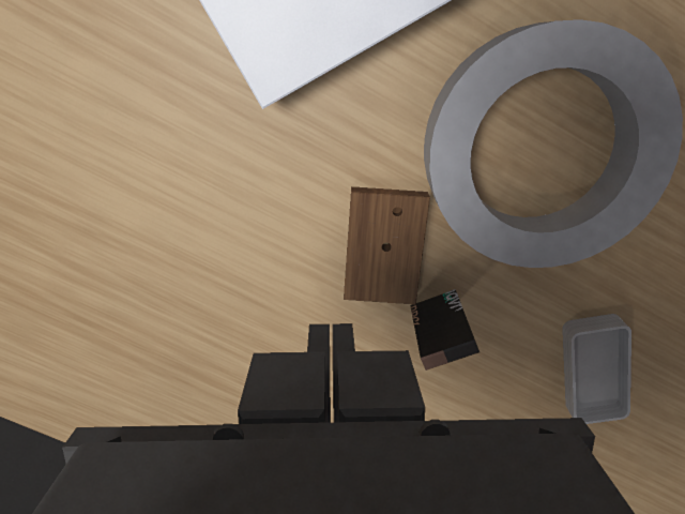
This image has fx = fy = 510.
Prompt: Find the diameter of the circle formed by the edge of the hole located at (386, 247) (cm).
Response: 0.5cm.

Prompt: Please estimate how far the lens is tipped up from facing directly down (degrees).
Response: 23°.

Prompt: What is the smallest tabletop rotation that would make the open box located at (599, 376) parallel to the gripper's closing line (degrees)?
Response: 79°.

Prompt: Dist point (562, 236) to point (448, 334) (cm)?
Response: 7.4cm.

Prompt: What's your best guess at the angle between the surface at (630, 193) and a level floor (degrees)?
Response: 0°.

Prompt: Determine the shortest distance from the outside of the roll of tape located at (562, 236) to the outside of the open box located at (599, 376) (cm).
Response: 4.9cm.

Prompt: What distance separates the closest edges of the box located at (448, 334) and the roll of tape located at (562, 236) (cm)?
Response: 3.1cm.

